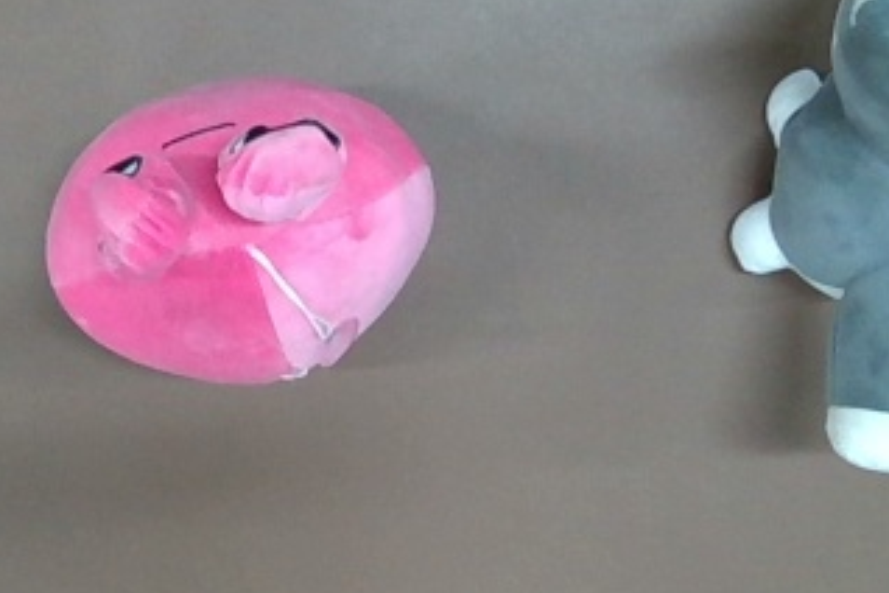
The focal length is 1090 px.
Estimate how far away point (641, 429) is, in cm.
62.6
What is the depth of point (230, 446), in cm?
63.2
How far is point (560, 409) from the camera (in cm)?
62.5
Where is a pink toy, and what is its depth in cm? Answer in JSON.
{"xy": [244, 219], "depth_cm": 45.4}
